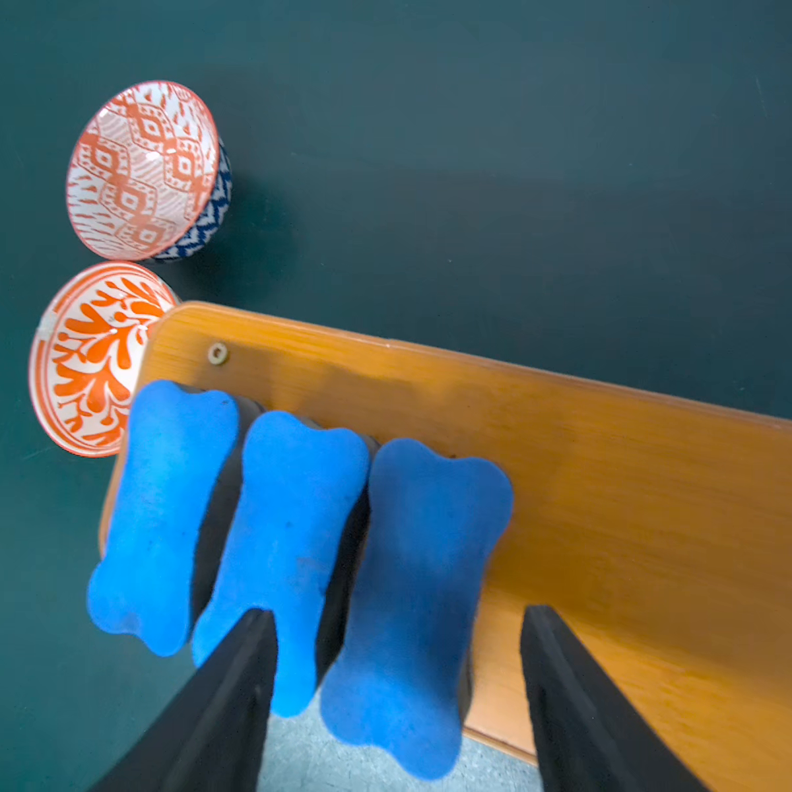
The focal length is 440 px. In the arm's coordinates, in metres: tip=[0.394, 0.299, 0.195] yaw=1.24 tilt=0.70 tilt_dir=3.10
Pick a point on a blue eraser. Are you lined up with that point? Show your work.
Blue eraser: pixel (418, 583)
Going straight down, the gripper lands at: (408, 635)
Error right in the image ~ 0.003 m
Error up in the image ~ 0.010 m
Image right, in the arm's axes = (cos(yaw), sin(yaw)) = (cos(1.24), sin(1.24)) = (0.325, 0.946)
Image up, in the arm's axes = (-sin(yaw), cos(yaw)) = (-0.946, 0.325)
Move = error right * image right + error up * image up = 0.003 * (0.325, 0.946) + 0.010 * (-0.946, 0.325) = (-0.008, 0.006) m
Goal = tip + move = (0.394, 0.299) + (-0.008, 0.006) = (0.386, 0.305) m
Distance to move = sqrt((-0.008)**2 + 0.006**2) = 0.010 m
Lined up (within 0.02 m)? 0.010 < 0.02, so yes
